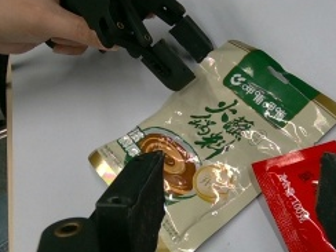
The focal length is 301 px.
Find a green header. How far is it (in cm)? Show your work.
Pixel: (265, 87)
Opposite edges: (253, 107), (284, 70)
Size in pixels = √((284 - 253)² + (107 - 70)²) = 48 px
Actual size ≈ 4.3 cm
Distance from the camera = focal length × actual size / size in pixels = 301 × 4.3 / 48 = 27.0 cm
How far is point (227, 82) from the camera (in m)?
0.267
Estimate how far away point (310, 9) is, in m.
0.309
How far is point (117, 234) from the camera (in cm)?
6.9
